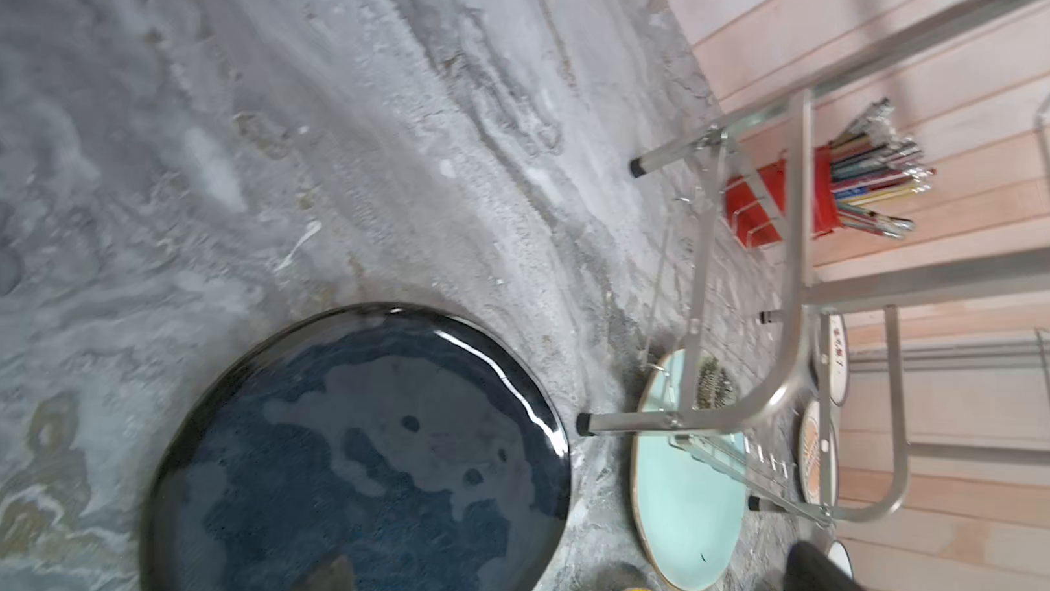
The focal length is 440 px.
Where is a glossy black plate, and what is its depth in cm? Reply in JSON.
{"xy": [361, 458], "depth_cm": 20.3}
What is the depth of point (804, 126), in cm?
29.0
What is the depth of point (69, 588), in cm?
14.0
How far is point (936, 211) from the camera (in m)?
0.631
